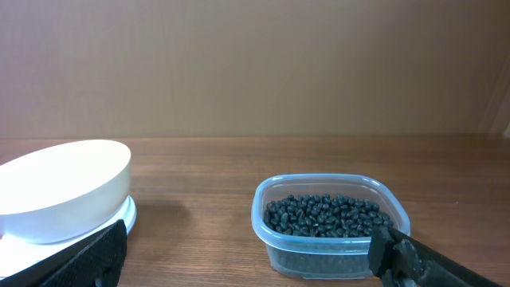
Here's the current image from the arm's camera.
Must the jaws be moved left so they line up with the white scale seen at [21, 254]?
Yes

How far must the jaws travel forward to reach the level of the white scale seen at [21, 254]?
0.135 m

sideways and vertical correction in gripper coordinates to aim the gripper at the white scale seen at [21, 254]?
0.259 m left, then 0.162 m down

